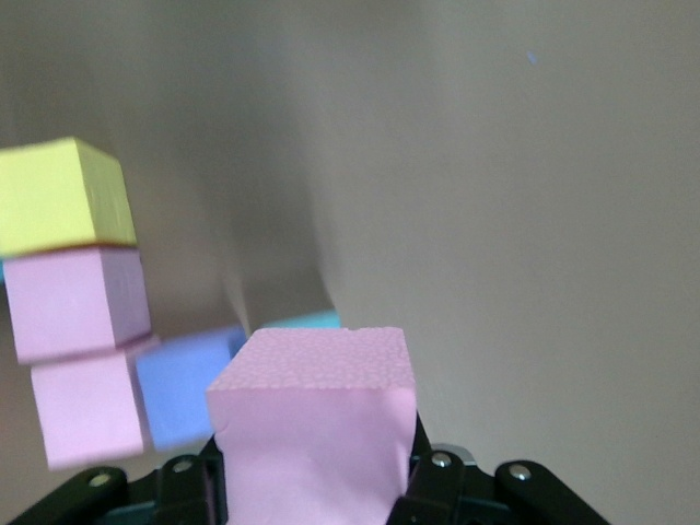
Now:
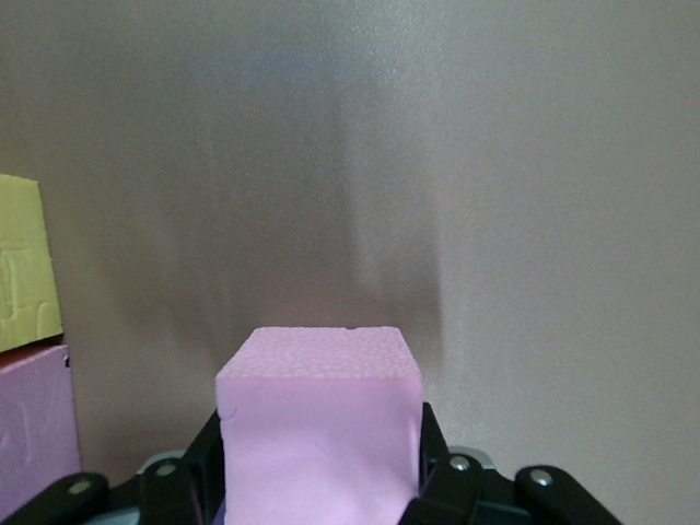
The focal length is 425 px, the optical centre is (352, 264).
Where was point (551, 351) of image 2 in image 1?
[406, 234]
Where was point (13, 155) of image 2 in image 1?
[105, 150]
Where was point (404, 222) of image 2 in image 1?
[318, 170]
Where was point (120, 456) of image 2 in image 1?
[171, 313]
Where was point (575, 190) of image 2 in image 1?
[409, 147]
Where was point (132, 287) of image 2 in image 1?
[174, 216]
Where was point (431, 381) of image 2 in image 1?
[342, 255]
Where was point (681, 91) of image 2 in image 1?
[458, 92]
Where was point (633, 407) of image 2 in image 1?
[455, 262]
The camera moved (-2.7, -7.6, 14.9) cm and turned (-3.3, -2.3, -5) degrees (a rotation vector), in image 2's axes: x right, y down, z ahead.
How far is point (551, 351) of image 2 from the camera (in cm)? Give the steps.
In image 1: (406, 234)
Lens distortion: small
With the camera's turn undone = (406, 234) rotated by (3.3, 2.3, 5) degrees = (427, 215)
Shift in y = 215 − 351 = -136 px
Pixels from centre = 215 − 264 = -49 px
Depth = (focal length × move down − pixels from centre × move ahead) ÷ shift = (425 × (-7.6) − (-49) × 14.9) ÷ (-136) = (-3230 − (-730.1)) ÷ (-136) = -2499.9 ÷ (-136) = 18.4 cm
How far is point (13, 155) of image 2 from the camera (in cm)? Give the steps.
In image 1: (105, 150)
Lens distortion: small
With the camera's turn undone = (105, 150) rotated by (3.3, 2.3, 5) degrees = (135, 106)
Shift in x = 135 − 13 = 122 px
Pixels from centre = 135 − 352 = -217 px
Depth = (focal length × move right − pixels from centre × move ahead) ÷ shift = (425 × (-2.7) − (-217) × 14.9) ÷ 122 = (-1147.5 − (-3233.3)) ÷ 122 = 2085.8 ÷ 122 = 17.1 cm
